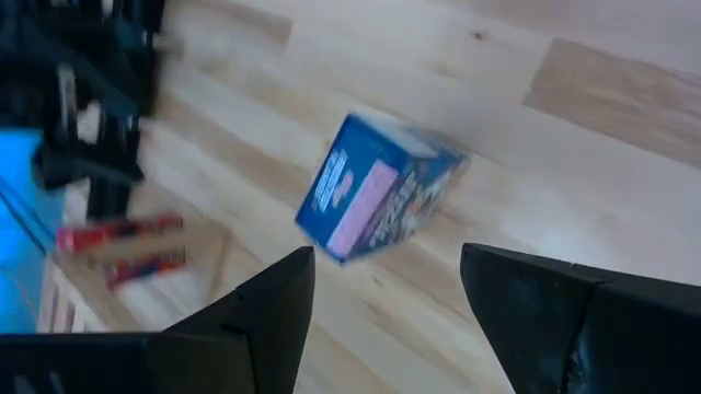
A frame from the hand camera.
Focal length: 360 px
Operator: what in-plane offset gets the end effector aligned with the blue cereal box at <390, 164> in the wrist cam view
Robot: Right by 8 mm, up by 11 mm.
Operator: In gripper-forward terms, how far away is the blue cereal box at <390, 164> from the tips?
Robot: 77 mm.
